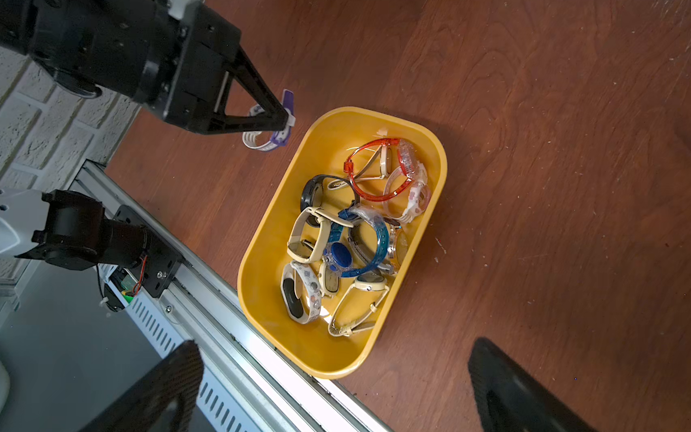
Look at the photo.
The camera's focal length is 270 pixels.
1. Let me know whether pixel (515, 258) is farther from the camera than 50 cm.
Nope.
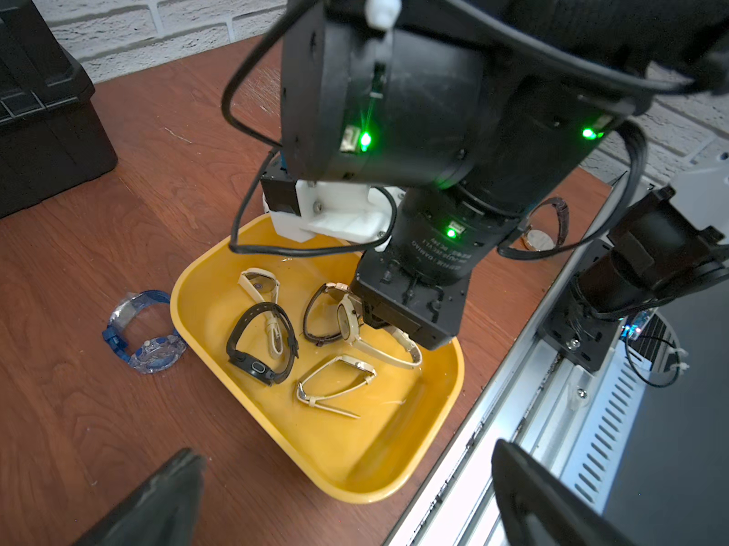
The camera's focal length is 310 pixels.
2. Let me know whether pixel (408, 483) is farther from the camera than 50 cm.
Nope.
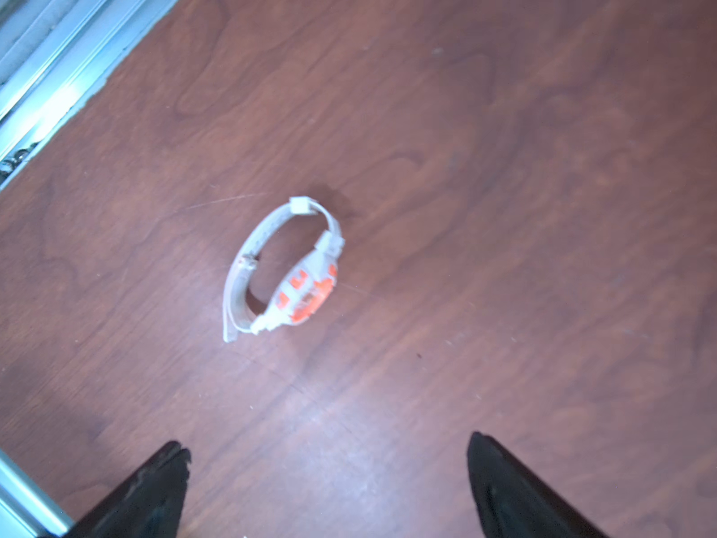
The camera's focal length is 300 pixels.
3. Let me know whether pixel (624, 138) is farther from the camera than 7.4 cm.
Yep.
